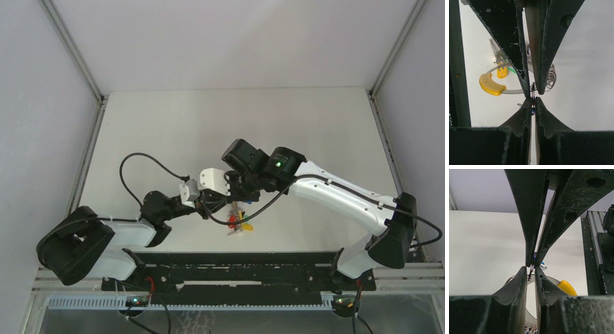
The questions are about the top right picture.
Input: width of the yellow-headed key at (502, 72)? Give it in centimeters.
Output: Maybe 2.3 cm.
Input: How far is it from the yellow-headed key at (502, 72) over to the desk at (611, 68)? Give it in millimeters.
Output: 275 mm or so.
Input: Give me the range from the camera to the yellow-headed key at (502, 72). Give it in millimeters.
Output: I'd estimate 319 mm.
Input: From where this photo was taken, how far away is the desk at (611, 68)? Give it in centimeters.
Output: Estimated at 38.0 cm.
